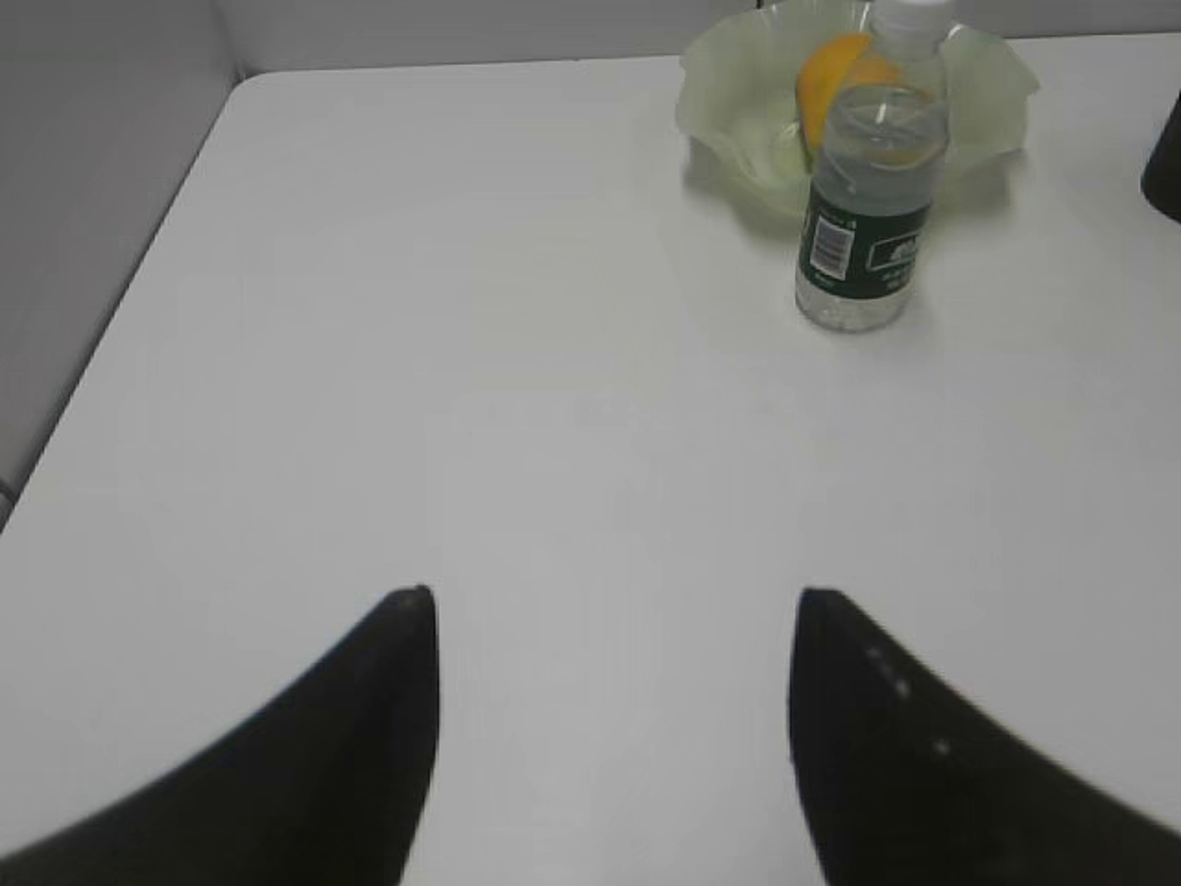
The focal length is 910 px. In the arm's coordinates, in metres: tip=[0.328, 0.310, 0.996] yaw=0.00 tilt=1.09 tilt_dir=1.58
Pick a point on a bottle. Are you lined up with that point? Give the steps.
Bottle: pixel (879, 161)
Going straight down, the gripper lands: below the picture
Offset right in the picture ≈ 0.121 m
Offset up in the picture ≈ 0.301 m
Picture right, in the arm's axes = (cos(yaw), sin(yaw)) = (cos(0.00), sin(0.00)) = (1.000, 0.000)
Picture up, in the arm's axes = (-sin(yaw), cos(yaw)) = (0.000, 1.000)
Move = offset right * picture right + offset up * picture up = 0.121 * (1.000, 0.000) + 0.301 * (0.000, 1.000) = (0.121, 0.301) m
Target = tip + move = (0.328, 0.310) + (0.121, 0.301) = (0.449, 0.611) m
Length of the move = sqrt(0.121^2 + 0.301^2) = 0.324 m
Lined up (within 0.02 m)? 0.324 >= 0.02, so no
